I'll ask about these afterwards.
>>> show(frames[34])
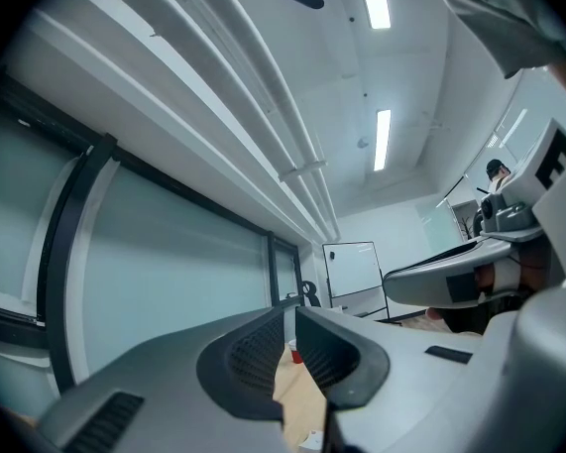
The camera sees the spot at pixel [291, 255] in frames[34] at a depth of 2467mm.
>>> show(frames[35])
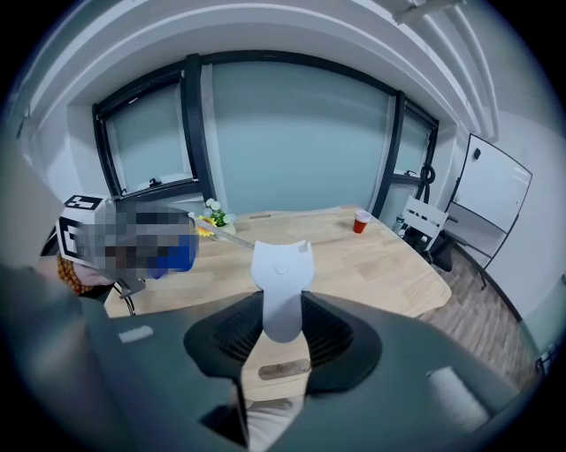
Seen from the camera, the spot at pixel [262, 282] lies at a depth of 112mm.
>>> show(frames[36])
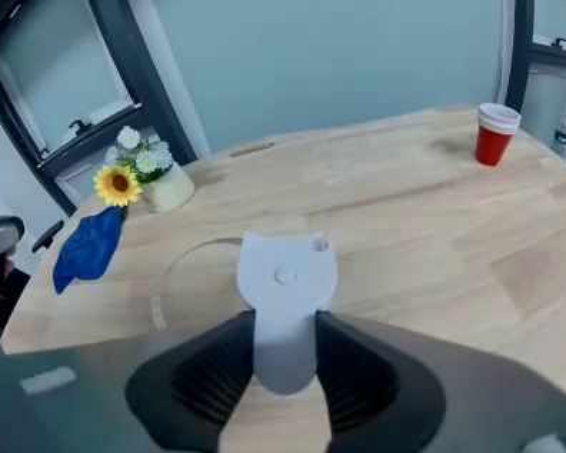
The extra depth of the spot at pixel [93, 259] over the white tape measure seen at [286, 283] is 250mm.
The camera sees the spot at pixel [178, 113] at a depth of 774mm.
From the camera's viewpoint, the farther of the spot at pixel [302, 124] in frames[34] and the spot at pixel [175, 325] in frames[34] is the spot at pixel [302, 124] in frames[34].
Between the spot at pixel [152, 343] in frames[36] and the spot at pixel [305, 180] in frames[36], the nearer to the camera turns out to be the spot at pixel [152, 343] in frames[36].
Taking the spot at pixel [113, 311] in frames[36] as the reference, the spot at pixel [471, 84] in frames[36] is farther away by 422mm.
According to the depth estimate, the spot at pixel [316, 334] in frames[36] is 112mm from the camera.
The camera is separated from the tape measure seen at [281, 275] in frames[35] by 115mm.
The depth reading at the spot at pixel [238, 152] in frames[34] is 996mm.
